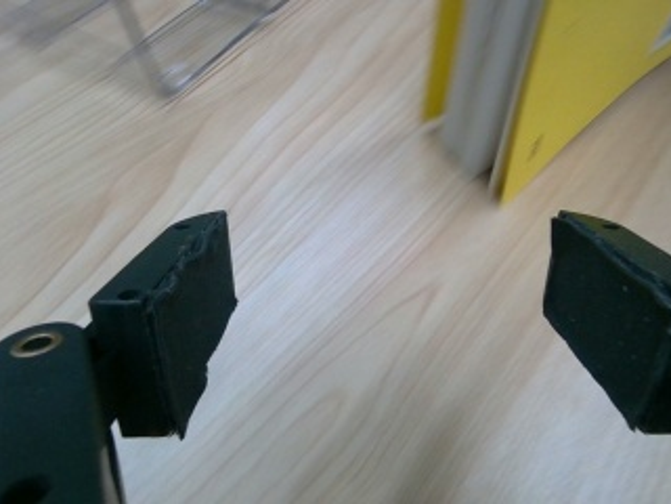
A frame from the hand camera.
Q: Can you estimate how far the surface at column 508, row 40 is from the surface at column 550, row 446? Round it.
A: 12 centimetres
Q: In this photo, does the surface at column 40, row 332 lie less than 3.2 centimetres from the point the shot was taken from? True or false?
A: false
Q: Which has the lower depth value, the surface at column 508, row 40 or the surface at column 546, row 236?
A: the surface at column 508, row 40
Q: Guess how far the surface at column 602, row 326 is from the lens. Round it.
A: 7 centimetres
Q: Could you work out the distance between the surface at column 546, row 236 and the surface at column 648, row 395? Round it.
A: 12 centimetres
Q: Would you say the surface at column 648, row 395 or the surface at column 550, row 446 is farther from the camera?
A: the surface at column 550, row 446
